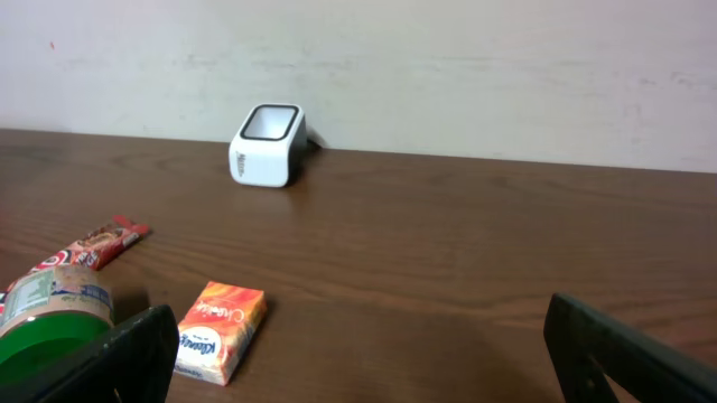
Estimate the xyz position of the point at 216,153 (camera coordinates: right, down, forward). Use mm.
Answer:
(-239, -80, 628)

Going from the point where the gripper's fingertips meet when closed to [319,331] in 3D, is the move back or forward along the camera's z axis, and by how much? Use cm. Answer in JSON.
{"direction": "forward", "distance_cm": 20.6}

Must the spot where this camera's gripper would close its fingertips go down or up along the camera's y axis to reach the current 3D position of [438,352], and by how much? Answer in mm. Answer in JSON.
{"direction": "down", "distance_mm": 84}

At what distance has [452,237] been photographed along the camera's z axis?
409mm

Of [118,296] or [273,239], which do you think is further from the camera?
[273,239]

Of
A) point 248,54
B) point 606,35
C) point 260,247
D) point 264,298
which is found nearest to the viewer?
point 264,298

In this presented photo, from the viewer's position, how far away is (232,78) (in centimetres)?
61.3

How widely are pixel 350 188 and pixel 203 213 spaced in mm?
196

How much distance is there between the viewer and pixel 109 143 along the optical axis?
677 millimetres

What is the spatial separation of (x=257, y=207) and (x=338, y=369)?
0.860 feet

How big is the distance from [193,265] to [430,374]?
0.256 m

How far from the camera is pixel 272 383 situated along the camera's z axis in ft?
0.860

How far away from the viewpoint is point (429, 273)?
36.0 cm

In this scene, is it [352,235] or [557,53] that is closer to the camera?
[352,235]

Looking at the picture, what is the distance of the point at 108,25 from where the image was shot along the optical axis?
0.611 meters

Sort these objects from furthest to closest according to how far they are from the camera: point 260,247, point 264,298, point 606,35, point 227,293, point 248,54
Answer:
point 248,54
point 606,35
point 260,247
point 264,298
point 227,293

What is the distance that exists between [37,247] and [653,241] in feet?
2.254

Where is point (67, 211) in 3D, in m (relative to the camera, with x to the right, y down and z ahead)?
(-0.378, 0.014, 0.473)

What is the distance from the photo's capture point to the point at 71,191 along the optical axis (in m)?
0.518

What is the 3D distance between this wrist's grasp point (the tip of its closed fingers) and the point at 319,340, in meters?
0.215

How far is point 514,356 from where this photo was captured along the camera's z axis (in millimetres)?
277

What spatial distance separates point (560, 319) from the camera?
0.084 meters

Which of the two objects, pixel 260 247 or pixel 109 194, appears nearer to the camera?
pixel 260 247

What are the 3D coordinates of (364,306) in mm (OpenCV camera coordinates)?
(8, 95, 324)

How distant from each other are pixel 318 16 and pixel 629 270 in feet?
1.663

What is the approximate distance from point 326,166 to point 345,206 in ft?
0.420

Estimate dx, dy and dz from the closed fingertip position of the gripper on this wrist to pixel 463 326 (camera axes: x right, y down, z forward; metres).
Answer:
(0.091, 0.071, 0.208)
